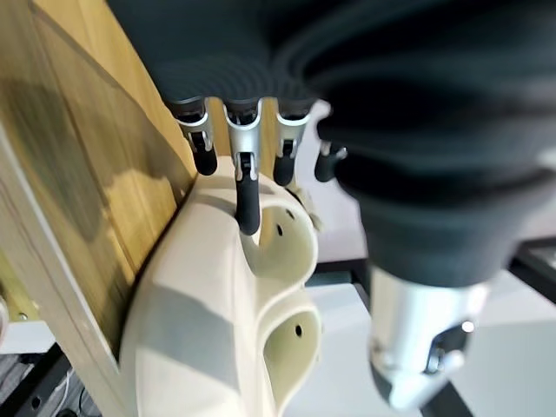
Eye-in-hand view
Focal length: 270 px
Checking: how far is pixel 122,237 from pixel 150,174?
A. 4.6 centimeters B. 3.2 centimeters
A.
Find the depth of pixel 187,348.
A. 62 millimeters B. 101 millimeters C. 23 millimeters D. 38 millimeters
B.
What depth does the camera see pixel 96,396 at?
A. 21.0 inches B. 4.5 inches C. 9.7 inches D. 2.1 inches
B.
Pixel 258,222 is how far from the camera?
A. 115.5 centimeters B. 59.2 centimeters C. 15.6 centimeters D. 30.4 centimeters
C.
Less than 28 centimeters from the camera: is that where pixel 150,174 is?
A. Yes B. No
A.
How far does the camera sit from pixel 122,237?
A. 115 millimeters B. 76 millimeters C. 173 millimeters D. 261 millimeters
A.
